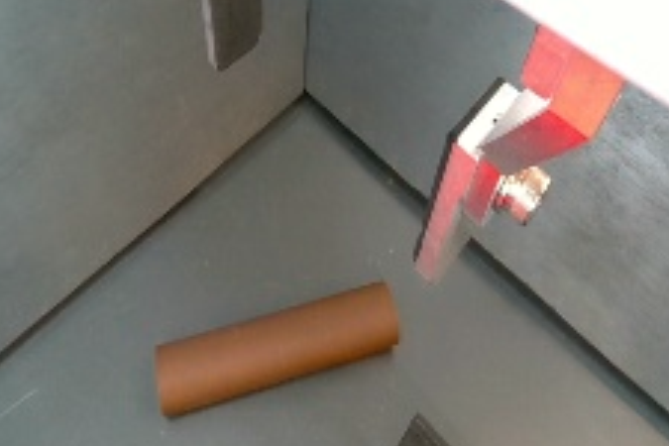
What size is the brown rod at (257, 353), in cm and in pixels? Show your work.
Physical span ≈ 14.8 cm
Opposite edges: (157, 383), (394, 314)
Span in pixels = sqrt((394 - 157)^2 + (383 - 314)^2) = 247 px
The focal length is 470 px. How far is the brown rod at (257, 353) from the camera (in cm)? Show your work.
Distance = focal length * physical span / span in pixels = 470 * 14.8 / 247 = 28.2 cm
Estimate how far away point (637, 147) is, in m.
0.29
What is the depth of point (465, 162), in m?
0.11
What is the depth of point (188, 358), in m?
0.28
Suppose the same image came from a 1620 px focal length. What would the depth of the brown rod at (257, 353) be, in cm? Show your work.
Distance = focal length * physical span / span in pixels = 1620 * 14.8 / 247 = 97.1 cm
